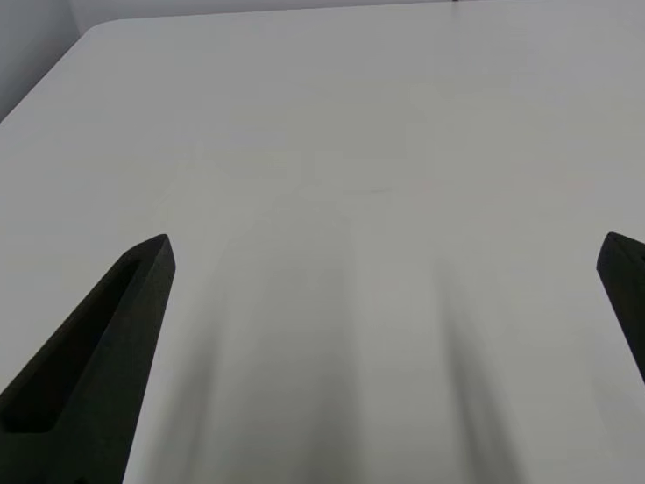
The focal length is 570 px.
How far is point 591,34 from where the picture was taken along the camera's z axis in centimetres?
50.0

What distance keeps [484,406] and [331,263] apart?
10.8cm

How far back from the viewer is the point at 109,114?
1.467 feet

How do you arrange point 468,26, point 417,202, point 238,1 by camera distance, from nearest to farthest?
point 417,202 → point 468,26 → point 238,1

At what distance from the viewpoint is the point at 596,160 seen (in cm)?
34.2

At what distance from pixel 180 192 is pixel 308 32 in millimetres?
276

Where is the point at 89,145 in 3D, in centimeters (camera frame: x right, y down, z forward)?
(-16.2, -6.7, 40.9)

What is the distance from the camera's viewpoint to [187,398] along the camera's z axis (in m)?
0.230

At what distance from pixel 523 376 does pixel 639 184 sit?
0.165m

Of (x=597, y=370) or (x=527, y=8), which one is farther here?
(x=527, y=8)

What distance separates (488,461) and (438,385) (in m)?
0.037

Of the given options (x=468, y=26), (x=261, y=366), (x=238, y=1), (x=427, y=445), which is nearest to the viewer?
(x=427, y=445)

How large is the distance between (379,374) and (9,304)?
0.188 meters

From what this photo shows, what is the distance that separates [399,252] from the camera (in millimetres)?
290

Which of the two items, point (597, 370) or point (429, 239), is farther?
point (429, 239)

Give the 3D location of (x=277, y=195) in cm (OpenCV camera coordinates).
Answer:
(-2.6, -2.7, 33.9)

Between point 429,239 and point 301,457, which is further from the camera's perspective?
point 429,239

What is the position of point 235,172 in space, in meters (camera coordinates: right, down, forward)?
(-0.055, -0.044, 0.365)

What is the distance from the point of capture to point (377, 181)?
34.4 centimetres

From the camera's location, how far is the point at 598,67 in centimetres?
44.7

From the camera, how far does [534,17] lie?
1.778 ft

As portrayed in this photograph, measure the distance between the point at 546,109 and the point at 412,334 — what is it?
0.774 ft

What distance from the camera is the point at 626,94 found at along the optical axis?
40.8 cm
